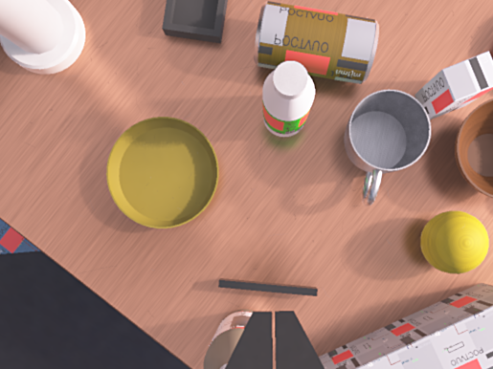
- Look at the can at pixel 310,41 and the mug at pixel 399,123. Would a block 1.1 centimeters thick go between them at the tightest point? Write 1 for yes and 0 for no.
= 1
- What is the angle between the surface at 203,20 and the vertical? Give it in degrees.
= 90
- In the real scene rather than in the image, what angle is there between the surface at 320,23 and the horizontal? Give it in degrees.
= 14
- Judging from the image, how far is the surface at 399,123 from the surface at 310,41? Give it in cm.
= 13.9
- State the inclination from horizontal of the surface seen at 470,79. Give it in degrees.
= 0
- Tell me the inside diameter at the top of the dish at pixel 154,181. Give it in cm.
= 11.9
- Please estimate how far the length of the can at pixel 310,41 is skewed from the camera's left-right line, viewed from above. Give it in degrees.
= 10
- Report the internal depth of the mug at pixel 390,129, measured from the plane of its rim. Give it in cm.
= 6.0
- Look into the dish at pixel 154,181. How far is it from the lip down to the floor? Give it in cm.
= 1.6
